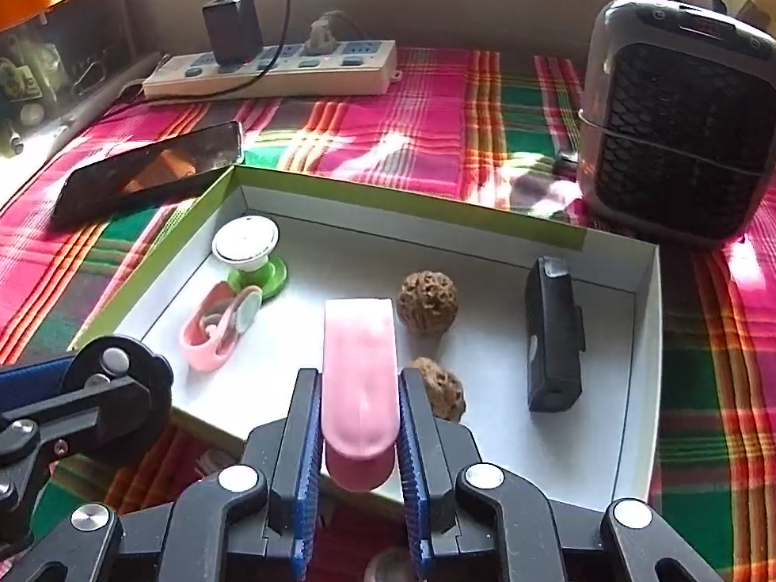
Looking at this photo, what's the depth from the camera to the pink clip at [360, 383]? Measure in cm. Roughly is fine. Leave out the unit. 11
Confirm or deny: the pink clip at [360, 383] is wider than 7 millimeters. yes
